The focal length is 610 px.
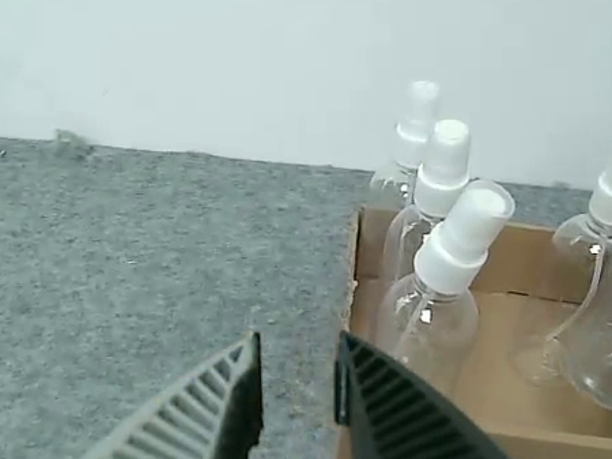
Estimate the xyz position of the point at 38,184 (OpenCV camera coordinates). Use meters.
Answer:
(-0.188, -0.031, 0.440)

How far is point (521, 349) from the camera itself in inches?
13.38

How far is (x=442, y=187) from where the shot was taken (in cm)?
25.5

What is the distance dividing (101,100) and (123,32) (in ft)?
0.190

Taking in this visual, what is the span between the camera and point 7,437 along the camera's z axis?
0.284m

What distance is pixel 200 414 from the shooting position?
101mm

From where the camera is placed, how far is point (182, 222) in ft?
1.361

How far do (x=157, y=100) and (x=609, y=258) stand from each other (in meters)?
0.337

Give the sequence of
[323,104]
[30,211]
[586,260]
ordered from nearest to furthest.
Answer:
[586,260] < [30,211] < [323,104]

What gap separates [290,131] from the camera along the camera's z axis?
1.582 feet

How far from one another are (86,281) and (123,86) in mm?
171

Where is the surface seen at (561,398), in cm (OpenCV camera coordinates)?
(13.3, 8.8, 31.5)

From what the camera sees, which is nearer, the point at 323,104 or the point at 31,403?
the point at 31,403

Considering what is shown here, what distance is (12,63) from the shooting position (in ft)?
1.518

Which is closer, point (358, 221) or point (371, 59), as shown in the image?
point (358, 221)

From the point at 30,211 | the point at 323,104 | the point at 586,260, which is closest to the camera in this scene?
the point at 586,260

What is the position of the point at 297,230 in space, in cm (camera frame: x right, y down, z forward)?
(-0.6, 0.1, 41.4)

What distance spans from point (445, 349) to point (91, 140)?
14.08 inches

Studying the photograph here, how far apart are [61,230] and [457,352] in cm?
27.5

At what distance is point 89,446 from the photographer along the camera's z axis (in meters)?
0.282

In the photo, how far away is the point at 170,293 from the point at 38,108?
0.218m

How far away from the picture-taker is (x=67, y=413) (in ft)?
0.969
